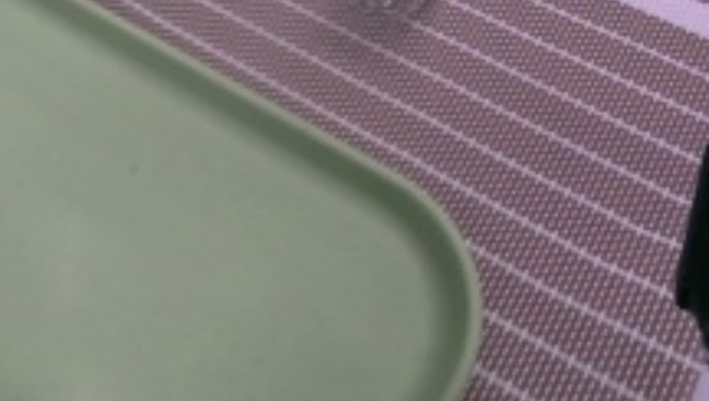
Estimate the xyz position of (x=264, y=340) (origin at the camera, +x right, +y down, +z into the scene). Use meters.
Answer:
(-0.021, 0.032, 0.168)

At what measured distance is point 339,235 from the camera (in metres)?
0.177

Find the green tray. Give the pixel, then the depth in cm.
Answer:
(54, 225), 17.6 cm

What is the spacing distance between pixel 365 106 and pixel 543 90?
48mm

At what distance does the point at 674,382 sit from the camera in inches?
6.83

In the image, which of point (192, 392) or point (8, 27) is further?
point (8, 27)

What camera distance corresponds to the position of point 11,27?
0.641 ft

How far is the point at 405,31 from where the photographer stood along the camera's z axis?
20.4 cm

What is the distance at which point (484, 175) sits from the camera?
189mm

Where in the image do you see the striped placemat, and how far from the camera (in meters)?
[612, 60], 0.204 meters

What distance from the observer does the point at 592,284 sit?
0.180m

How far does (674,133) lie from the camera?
0.196 metres

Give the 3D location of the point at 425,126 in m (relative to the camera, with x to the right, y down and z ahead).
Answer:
(0.018, -0.020, 0.193)

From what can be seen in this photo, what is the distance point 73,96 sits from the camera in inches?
7.41

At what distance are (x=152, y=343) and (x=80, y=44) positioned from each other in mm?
88

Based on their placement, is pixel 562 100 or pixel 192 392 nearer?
pixel 192 392

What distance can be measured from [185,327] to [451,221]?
0.066 m

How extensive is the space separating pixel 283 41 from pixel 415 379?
0.320 ft
